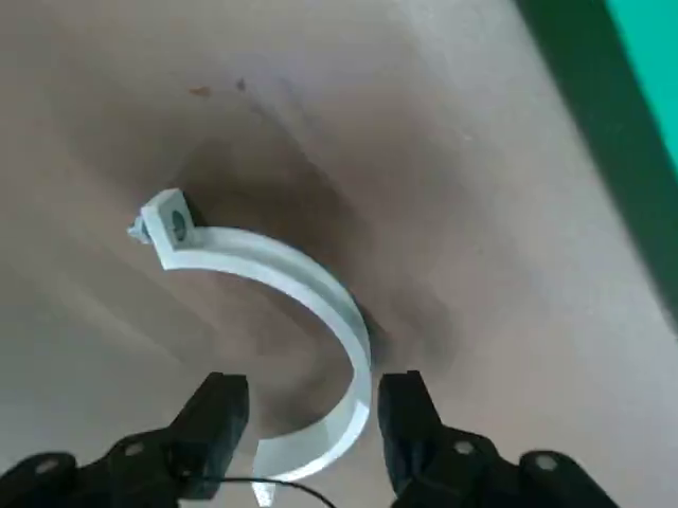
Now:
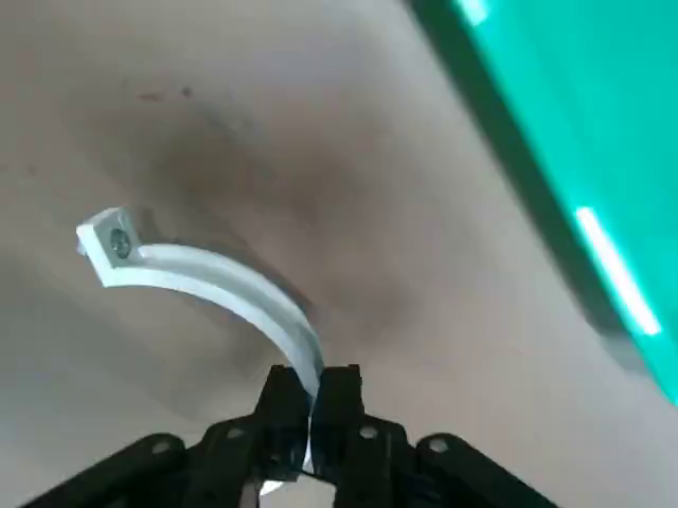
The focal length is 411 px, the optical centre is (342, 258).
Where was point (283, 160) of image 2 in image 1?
[341, 156]
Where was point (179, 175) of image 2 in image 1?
[228, 173]
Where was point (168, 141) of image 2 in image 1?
[218, 137]
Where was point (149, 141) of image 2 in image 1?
[198, 137]
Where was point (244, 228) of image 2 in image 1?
[295, 230]
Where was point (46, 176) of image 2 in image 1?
[88, 175]
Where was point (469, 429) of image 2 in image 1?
hidden
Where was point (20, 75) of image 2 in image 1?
[66, 69]
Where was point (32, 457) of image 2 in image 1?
hidden
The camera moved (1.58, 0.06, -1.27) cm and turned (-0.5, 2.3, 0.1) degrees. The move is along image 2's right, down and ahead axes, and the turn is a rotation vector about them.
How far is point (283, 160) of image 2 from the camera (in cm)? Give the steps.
In image 1: (341, 156)
Lens distortion: small
With the camera's turn undone = (341, 156) rotated by (0.5, -2.3, -0.1) degrees = (324, 152)
Parallax in x = 324 − 283 = 41 px
Pixels from centre = 324 − 342 = -18 px
Depth = (focal length × move right − pixels from centre × move ahead) / parallax = (411 × 1.58 − (-18) × (-1.27)) / 41 = (649.38 − 22.86) / 41 = 626.52 / 41 = 15.3 cm
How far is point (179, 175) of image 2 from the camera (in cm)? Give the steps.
In image 1: (228, 173)
Lens distortion: small
With the camera's turn undone = (228, 173) rotated by (0.5, -2.3, -0.1) degrees = (210, 168)
Parallax in x = 210 − 179 = 31 px
Pixels from centre = 210 − 342 = -132 px
Depth = (focal length × move right − pixels from centre × move ahead) / parallax = (411 × 1.58 − (-132) × (-1.27)) / 31 = (649.38 − 167.64) / 31 = 481.74 / 31 = 15.5 cm
